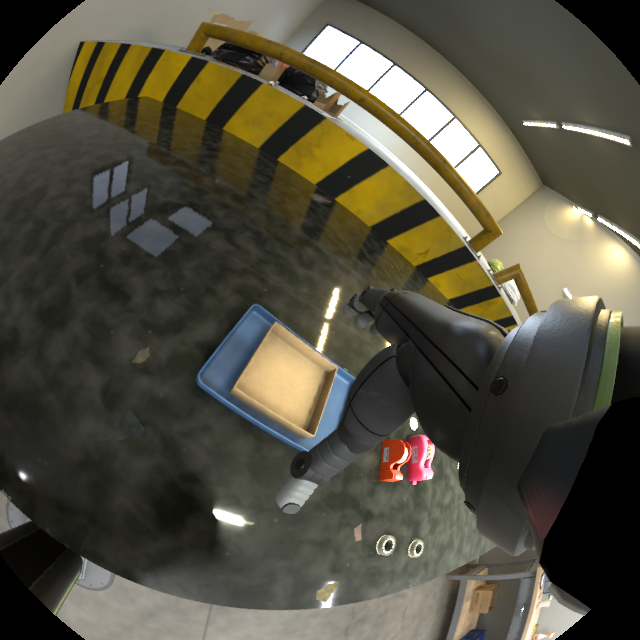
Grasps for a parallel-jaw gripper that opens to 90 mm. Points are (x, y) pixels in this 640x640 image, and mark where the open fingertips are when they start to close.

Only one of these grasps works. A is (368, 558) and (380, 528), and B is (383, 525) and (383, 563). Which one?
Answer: B

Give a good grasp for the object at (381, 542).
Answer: [[379, 560], [388, 530]]

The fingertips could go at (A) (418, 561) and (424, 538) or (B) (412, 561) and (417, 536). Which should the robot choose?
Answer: B

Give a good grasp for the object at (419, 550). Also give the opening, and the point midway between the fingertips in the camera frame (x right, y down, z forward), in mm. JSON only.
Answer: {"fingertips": [[411, 561], [417, 537]], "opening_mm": 58, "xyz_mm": [200, 483, 308]}

